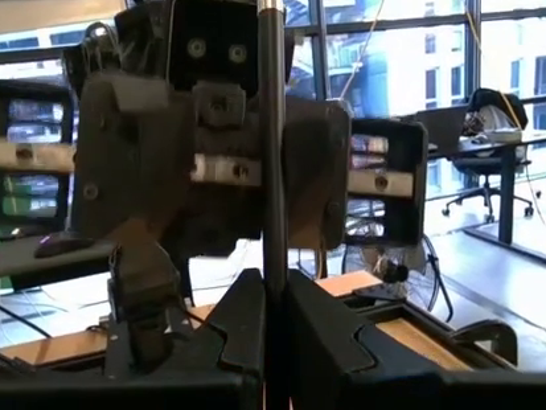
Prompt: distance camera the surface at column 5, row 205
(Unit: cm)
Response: 15.1 cm

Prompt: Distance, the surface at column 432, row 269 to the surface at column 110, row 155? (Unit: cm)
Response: 232.3 cm

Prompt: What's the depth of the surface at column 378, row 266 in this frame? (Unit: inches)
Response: 82.4 in

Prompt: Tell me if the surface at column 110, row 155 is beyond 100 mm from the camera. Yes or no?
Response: Yes

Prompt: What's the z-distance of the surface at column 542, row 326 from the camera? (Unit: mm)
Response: 2161 mm

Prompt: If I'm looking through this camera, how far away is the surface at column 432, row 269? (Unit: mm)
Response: 2266 mm

